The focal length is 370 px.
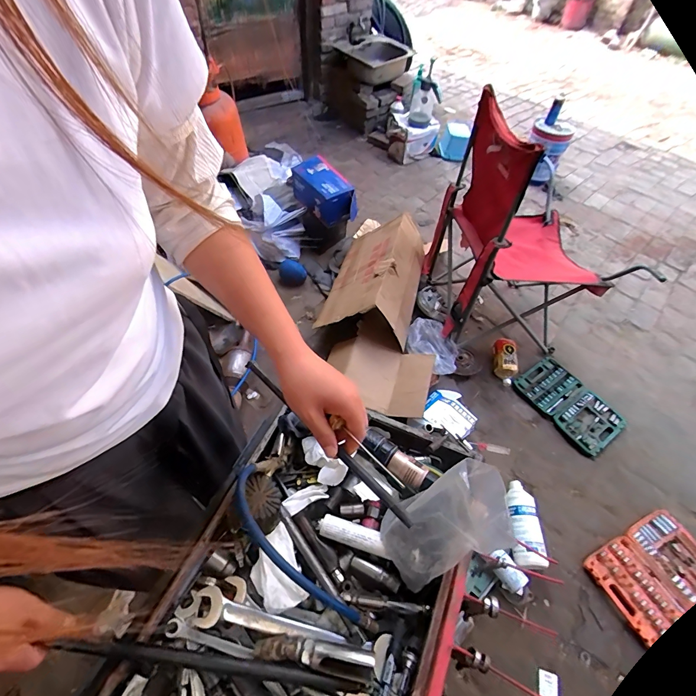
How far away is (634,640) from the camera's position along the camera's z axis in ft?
3.372

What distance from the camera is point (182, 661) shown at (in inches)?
17.46

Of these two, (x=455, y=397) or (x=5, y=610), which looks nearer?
(x=5, y=610)

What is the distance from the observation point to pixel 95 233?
0.671 ft

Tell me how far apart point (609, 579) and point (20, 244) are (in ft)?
5.063

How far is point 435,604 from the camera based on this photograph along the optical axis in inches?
19.23

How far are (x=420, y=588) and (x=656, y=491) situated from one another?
4.205 ft

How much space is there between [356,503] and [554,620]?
0.919 m

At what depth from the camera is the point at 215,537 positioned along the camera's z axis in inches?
22.99

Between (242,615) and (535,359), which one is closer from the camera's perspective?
(242,615)

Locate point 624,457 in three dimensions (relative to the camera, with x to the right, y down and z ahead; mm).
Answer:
(1029, 407, 1363)

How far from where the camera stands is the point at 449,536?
476 mm

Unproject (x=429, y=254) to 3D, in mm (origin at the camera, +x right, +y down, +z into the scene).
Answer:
(400, -455, 1795)

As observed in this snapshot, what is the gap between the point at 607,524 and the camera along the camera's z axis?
1229mm

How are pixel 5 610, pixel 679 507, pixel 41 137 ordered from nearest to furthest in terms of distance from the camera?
pixel 41 137 < pixel 5 610 < pixel 679 507

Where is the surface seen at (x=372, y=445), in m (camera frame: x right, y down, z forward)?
(0.039, 0.156, 0.588)

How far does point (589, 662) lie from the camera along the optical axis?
1010 millimetres

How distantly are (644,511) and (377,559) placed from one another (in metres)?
1.228

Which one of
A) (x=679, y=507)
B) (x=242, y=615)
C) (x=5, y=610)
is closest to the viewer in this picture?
(x=5, y=610)

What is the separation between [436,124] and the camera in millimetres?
2424

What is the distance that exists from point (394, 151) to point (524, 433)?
201.1cm

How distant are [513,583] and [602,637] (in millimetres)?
292

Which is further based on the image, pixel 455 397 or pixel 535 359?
pixel 535 359
